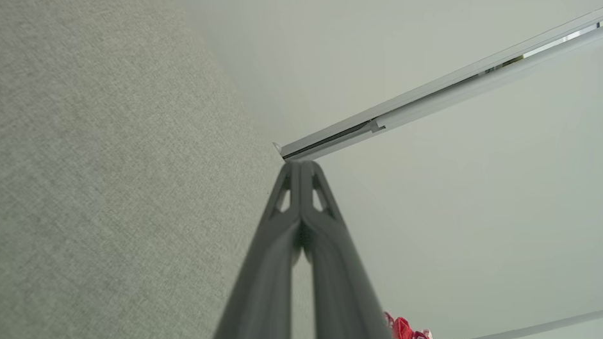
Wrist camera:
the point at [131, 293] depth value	17.4 cm
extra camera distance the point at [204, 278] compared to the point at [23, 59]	5.9 cm
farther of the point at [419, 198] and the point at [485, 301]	The point at [485, 301]
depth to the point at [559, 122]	74.1 cm
